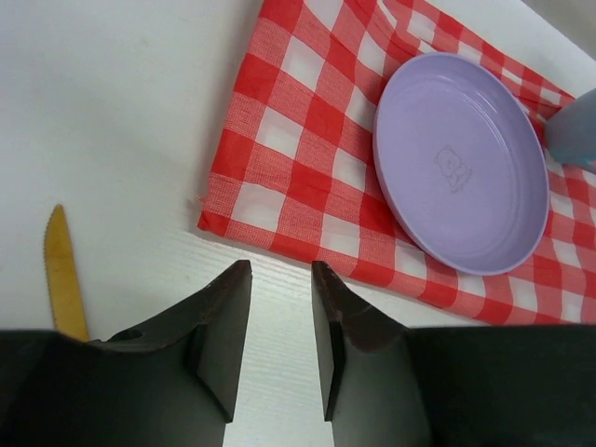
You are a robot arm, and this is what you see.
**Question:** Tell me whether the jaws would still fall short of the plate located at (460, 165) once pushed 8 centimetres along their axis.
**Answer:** Yes.

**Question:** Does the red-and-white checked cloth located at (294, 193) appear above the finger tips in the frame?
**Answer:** Yes.

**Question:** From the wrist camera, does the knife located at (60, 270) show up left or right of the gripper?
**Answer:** Left.

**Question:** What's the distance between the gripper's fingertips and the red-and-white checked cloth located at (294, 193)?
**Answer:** 10.7 centimetres.

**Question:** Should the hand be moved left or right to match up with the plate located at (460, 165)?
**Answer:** Right.

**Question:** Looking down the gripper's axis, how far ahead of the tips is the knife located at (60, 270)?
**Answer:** 2.9 centimetres.

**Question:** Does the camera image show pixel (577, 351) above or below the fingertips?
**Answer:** Below.

